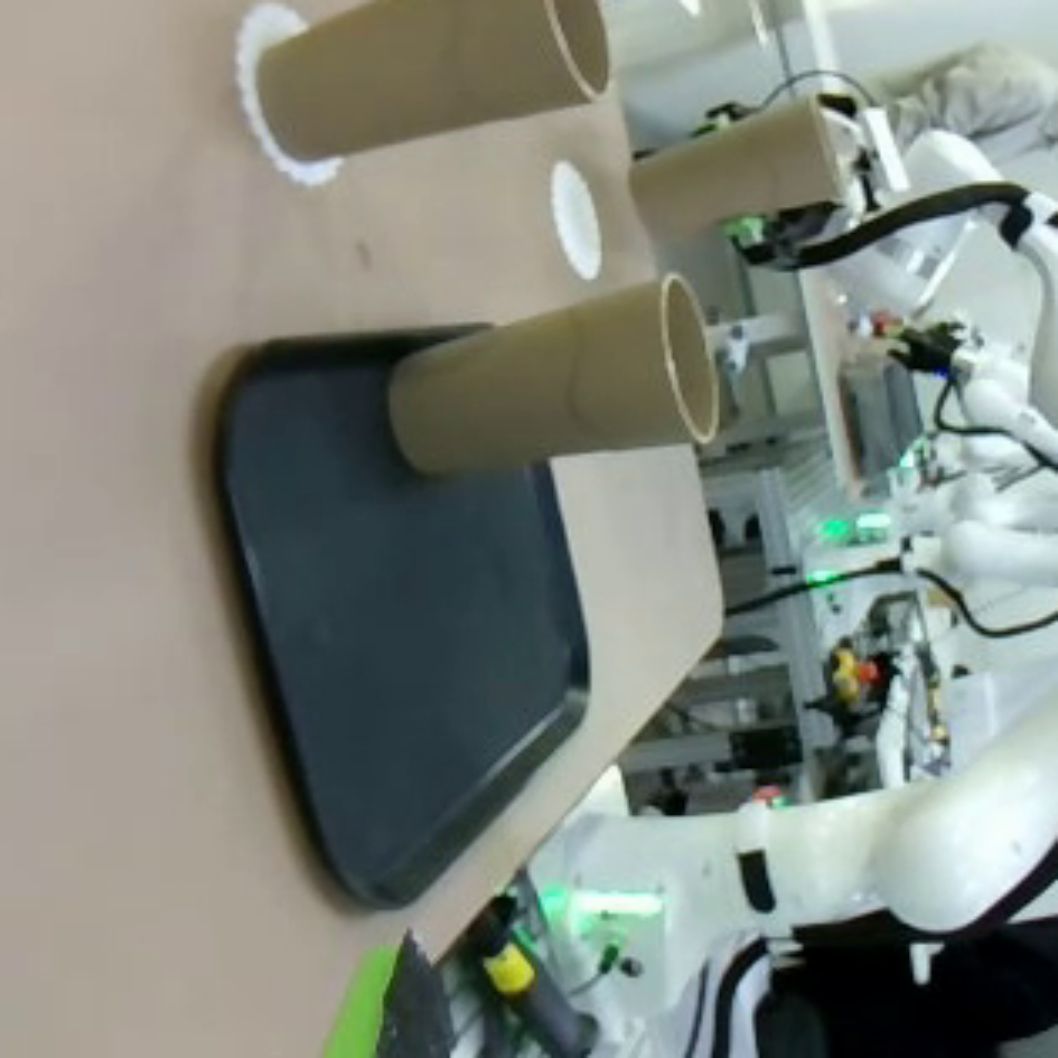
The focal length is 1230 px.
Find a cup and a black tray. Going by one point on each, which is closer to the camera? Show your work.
Cup: at (502, 38), depth ≈ 50.2 cm
Black tray: at (411, 602), depth ≈ 61.6 cm
Depths: 50.2 < 61.6
Closer to the camera: cup
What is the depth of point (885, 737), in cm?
254.3
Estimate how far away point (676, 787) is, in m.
2.851
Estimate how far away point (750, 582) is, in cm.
268.3
